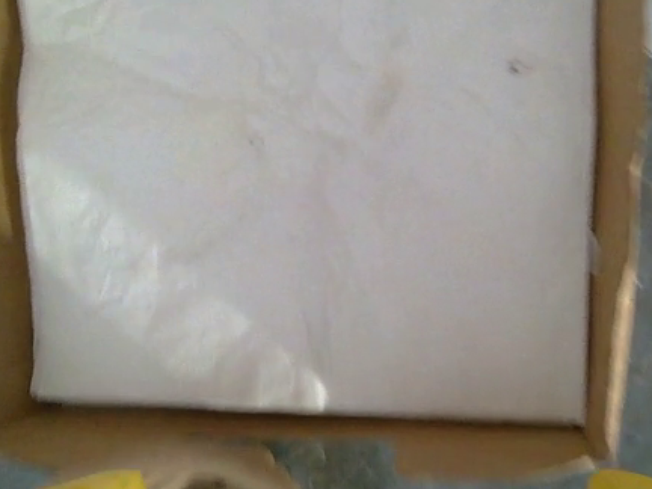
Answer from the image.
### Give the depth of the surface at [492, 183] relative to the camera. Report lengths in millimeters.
193 millimeters

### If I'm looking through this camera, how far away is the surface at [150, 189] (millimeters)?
216 millimeters

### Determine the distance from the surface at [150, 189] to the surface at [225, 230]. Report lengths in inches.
1.2 inches

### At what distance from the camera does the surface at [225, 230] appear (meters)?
0.211 meters

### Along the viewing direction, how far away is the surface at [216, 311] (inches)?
8.3 inches

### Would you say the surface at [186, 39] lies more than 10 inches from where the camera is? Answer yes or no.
No

